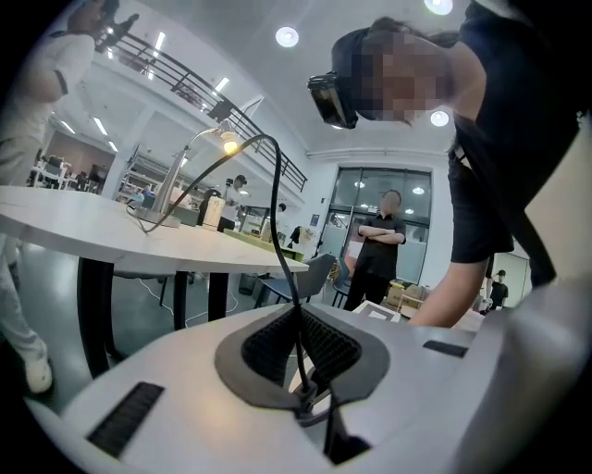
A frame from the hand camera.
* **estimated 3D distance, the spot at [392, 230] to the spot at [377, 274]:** 1.3 feet.
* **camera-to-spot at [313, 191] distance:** 17.8 feet.
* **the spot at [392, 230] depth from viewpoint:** 3.6 feet.
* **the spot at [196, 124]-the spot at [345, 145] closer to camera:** The spot at [196, 124].
